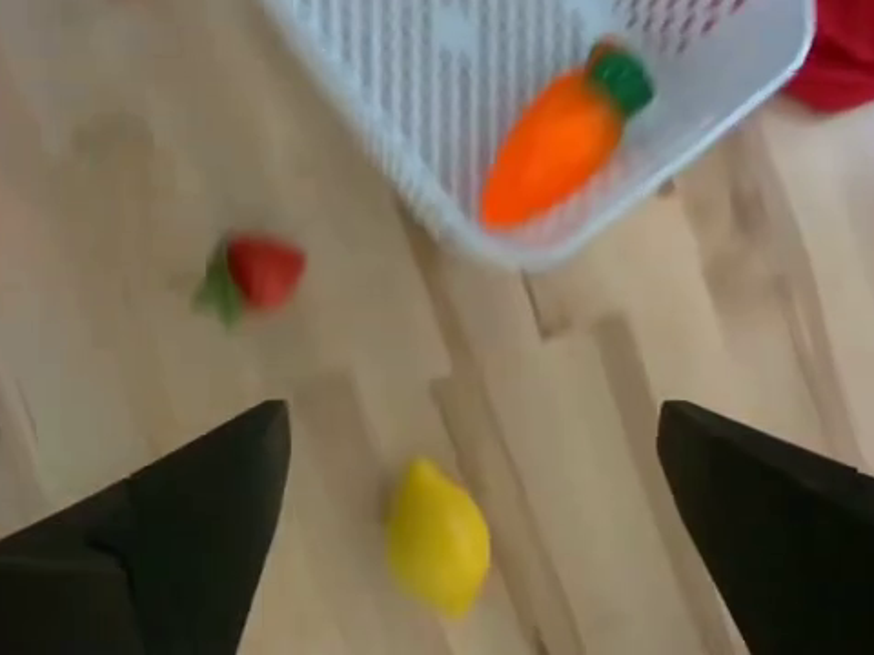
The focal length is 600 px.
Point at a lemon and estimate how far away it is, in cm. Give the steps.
Location: (437, 535)
Edge pixels: (390, 502), (485, 578)
Span in pixels = sqrt((485 - 390)**2 + (578 - 502)**2) = 122 px
True span ~ 5.0 cm
Distance from the camera = focal length * true span / span in pixels = 600 * 5.0 / 122 = 24.6 cm
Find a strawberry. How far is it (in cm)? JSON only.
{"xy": [261, 273], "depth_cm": 24.0}
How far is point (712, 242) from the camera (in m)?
0.29
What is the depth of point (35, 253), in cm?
23.9
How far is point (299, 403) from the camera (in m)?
0.26
